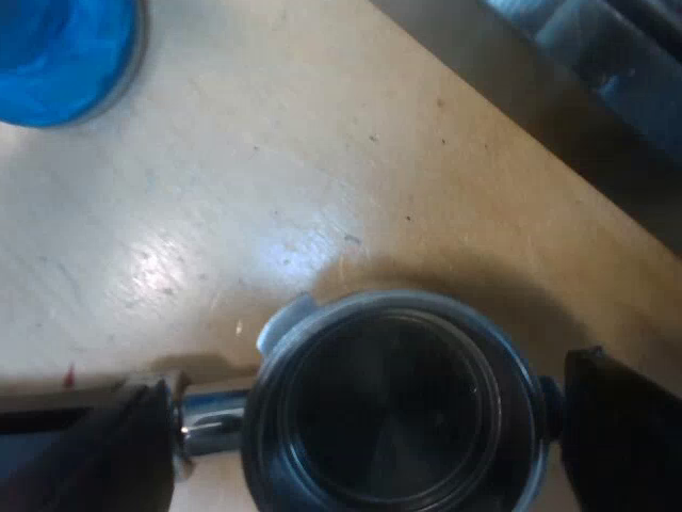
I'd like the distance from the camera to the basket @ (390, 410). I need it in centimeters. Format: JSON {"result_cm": 14}
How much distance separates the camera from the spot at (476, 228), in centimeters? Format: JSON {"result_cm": 16}
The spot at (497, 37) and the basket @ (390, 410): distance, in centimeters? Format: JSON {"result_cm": 8}
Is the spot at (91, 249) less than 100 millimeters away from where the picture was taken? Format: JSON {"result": false}
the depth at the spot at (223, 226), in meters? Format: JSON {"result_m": 0.16}
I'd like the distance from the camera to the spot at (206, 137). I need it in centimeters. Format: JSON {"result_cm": 16}
